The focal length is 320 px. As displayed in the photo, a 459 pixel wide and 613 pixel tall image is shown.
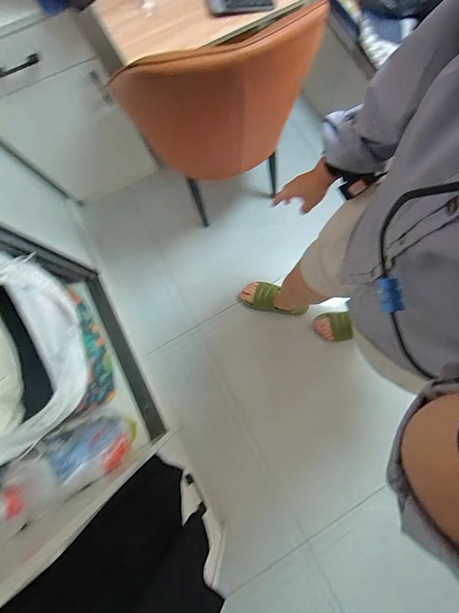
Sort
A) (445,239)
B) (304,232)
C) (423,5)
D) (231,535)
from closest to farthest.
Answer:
(445,239), (423,5), (231,535), (304,232)

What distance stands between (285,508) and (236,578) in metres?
0.241

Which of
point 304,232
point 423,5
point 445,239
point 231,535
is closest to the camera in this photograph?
point 445,239

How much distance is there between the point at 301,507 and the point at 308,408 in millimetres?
321

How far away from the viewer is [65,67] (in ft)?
2.702

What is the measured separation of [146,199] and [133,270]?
0.425 metres

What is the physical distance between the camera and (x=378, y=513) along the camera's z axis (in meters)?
1.205

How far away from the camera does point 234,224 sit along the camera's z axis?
141.8 centimetres

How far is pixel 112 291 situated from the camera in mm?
1305

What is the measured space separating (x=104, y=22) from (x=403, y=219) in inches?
32.02

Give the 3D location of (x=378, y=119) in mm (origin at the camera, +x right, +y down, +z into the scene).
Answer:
(185, -234, 356)

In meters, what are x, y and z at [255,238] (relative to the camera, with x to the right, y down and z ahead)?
(0.121, -0.317, 1.409)

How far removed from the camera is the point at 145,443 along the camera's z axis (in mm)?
1187

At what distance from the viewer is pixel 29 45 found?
0.738m

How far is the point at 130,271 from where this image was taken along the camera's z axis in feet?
4.418

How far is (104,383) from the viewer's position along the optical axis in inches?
47.22

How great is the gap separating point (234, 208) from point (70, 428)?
98.4 centimetres

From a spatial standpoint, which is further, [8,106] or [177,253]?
[177,253]

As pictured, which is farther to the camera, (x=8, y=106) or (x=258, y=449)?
(x=258, y=449)

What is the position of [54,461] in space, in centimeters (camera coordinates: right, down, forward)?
(-41.6, 35.7, 89.9)

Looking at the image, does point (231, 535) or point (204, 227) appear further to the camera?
point (204, 227)

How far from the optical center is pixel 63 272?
1175 mm

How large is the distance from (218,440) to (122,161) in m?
1.168
